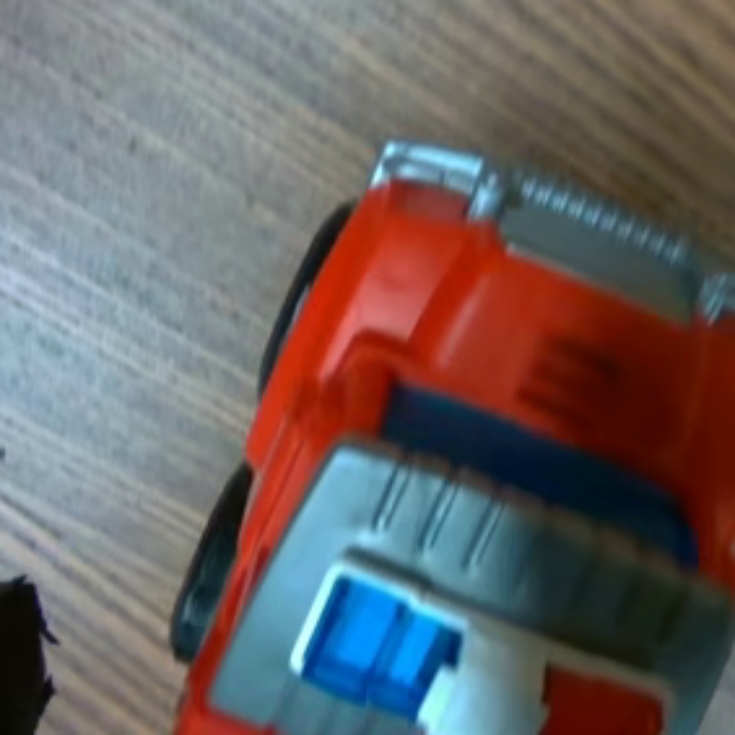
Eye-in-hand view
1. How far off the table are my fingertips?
0.047 m.
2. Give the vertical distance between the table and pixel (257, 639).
0.069 m.
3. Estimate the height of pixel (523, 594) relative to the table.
0.069 m.
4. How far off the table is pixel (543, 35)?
0.000 m.
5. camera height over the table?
0.128 m.
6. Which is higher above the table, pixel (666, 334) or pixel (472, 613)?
Pixel (472, 613).
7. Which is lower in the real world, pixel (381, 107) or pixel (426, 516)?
Pixel (381, 107).
